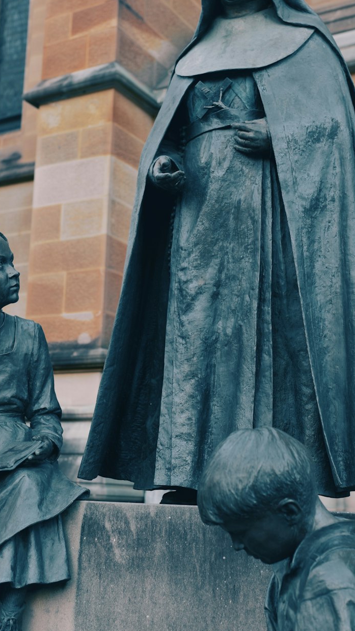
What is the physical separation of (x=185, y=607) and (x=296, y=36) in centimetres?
166

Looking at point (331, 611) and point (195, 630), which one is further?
point (195, 630)

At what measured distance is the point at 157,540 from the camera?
2330 millimetres

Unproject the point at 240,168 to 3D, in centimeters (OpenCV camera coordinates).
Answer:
(19, -44, 257)

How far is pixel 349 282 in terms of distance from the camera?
2464 mm

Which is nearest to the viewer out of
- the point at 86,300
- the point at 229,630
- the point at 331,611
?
the point at 331,611

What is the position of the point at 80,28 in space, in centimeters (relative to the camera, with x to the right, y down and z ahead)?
(-85, -250, 743)

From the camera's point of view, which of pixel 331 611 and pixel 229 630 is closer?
pixel 331 611

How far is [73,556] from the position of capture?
2.35 m

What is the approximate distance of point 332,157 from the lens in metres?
2.50

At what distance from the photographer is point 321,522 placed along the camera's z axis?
5.12ft

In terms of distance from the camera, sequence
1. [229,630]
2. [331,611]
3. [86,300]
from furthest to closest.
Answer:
1. [86,300]
2. [229,630]
3. [331,611]

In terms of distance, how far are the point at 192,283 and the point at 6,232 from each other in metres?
6.03

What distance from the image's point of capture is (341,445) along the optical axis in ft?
7.74

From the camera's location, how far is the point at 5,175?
8.42 metres

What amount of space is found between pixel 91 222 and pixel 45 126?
1140 millimetres

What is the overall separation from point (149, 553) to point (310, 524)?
88cm

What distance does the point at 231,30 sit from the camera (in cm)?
271

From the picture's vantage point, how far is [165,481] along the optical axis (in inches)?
96.8

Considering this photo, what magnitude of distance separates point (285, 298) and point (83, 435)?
13.9 ft

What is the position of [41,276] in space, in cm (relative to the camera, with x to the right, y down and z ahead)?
(-114, -32, 720)

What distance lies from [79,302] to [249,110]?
4.47 meters

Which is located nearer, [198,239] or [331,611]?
[331,611]
